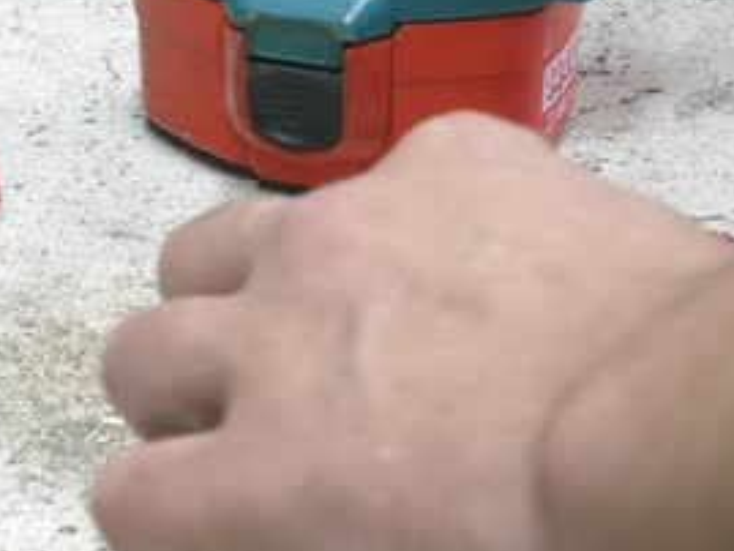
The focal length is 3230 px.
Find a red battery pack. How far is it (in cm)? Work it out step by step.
Position in the image: (369, 80)
Opposite edges: (145, 85), (577, 80)
Apparent size = sqrt((577 - 145)^2 + (85 - 80)^2) = 432 px
Physical size ≈ 10.0 cm
Depth = focal length * physical size / apparent size = 3230 * 10.0 / 432 = 74.8 cm
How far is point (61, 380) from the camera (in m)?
0.692
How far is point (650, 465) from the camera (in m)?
0.490
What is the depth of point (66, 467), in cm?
66.8
